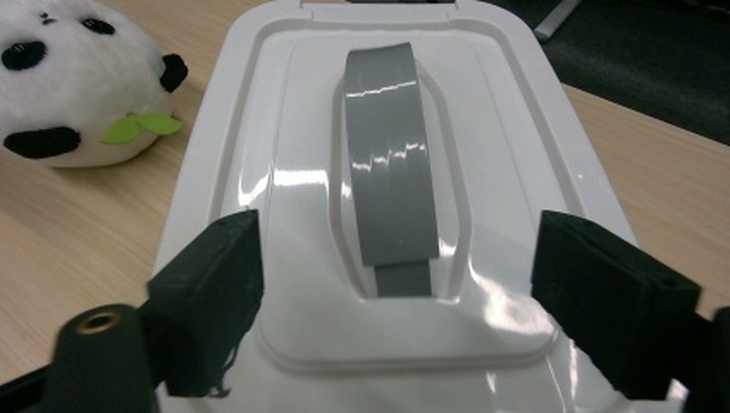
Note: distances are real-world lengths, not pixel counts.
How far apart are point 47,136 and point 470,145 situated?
0.28 meters

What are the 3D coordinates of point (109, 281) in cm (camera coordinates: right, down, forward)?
(-17.9, 5.3, 26.0)

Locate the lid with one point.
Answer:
[284,172]

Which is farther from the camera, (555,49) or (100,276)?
(555,49)

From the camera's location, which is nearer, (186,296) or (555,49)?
(186,296)

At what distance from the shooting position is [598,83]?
1391 mm

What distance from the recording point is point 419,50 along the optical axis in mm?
316

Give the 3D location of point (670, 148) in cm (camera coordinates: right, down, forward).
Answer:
(28.7, -5.4, 34.8)

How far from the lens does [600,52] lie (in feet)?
4.92

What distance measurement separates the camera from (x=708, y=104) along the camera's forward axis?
4.413 ft

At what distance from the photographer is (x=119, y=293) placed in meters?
0.26

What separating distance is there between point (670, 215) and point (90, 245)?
455 millimetres

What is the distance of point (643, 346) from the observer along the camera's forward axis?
71 mm

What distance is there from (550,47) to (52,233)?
171.0 cm

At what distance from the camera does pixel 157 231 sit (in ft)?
0.93

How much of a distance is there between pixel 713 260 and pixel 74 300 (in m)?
0.46

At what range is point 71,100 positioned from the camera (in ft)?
0.81

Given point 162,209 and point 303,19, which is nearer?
point 162,209
